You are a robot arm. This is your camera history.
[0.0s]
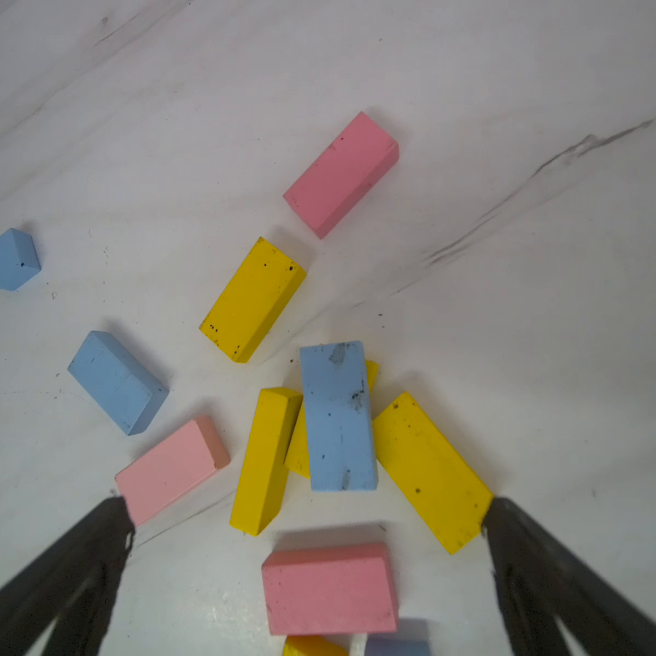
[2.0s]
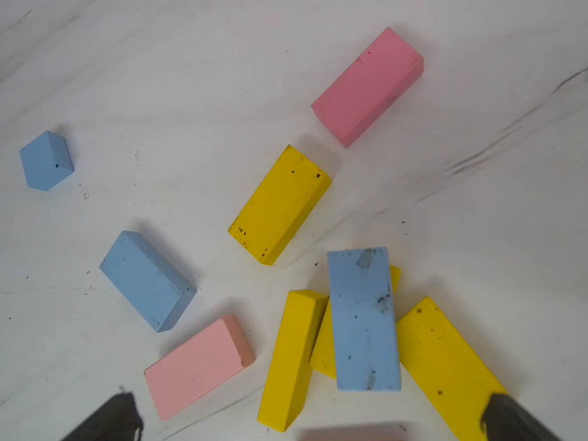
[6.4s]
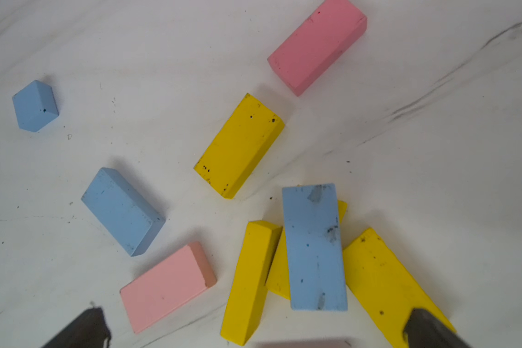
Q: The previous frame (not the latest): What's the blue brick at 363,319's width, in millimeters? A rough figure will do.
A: 29 mm
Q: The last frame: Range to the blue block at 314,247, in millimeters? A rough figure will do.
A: 163 mm
